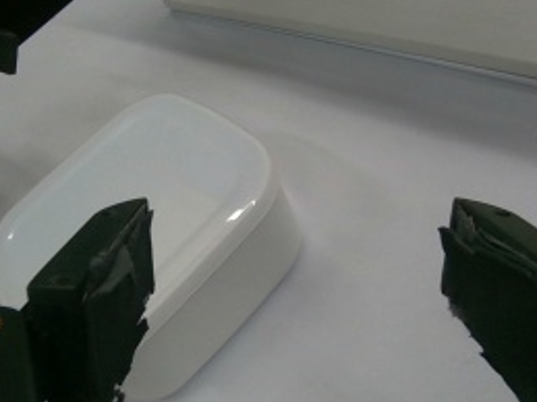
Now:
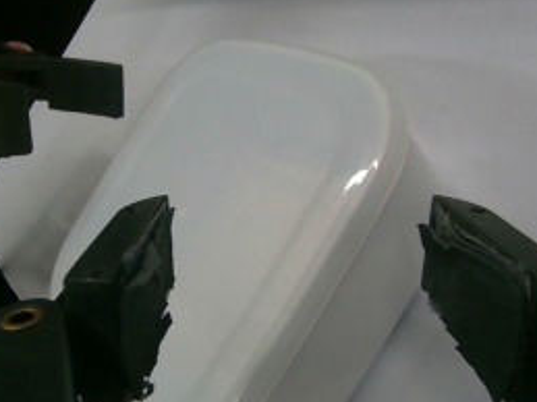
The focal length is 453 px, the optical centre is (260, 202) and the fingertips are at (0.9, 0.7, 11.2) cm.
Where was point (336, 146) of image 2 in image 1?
[232, 187]
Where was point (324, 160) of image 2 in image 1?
[222, 194]
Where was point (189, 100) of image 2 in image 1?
[138, 132]
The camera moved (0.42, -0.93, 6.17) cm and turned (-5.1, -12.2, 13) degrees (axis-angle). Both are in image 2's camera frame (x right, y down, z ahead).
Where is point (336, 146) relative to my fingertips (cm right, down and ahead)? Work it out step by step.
Match in image 1: (232, 187)
Lens distortion: small
Corrected for the turn = (232, 187) rotated by (5.1, 12.2, -13) degrees = (321, 142)
Shift in x = 321 - 336 = -15 px
Pixels from centre = 321 - 260 = 61 px
Depth = (focal length * move right - pixels from centre * move ahead) / shift = (453 * 0.42 - 61 * 6.17) / (-15) = (190.26 - 376.37) / (-15) = -186.11 / (-15) = 12.4 cm
Right of the camera = (x - centre x) * depth / focal length = (336 - 260) * 12.4 / 453 = 2.1 cm
Down from the camera = (y - centre y) * depth / focal length = (146 - 202) * 12.4 / 453 = -1.5 cm
From the fingertips = (right, down, depth) - fingertips = (2.1, -1.5, 12.4) - (0.9, 0.7, 11.2) = (1.2, -2.2, 1.2) cm
Would the fingertips close on that exact spot? no
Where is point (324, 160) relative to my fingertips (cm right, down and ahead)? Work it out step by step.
Match in image 1: (222, 194)
Lens distortion: small
Corrected for the turn = (222, 194) rotated by (5.1, 12.2, -13) degrees = (313, 151)
Shift in x = 313 - 324 = -11 px
Pixels from centre = 313 - 260 = 53 px
Depth = (focal length * move right - pixels from centre * move ahead) / shift = (453 * 0.42 - 53 * 6.17) / (-11) = (190.26 - 327.01) / (-11) = -136.75 / (-11) = 12.4 cm
Right of the camera = (x - centre x) * depth / focal length = (324 - 260) * 12.4 / 453 = 1.8 cm
Down from the camera = (y - centre y) * depth / focal length = (160 - 202) * 12.4 / 453 = -1.1 cm
From the fingertips = (right, down, depth) - fingertips = (1.8, -1.1, 12.4) - (0.9, 0.7, 11.2) = (0.9, -1.8, 1.2) cm
Would the fingertips close on that exact spot? no
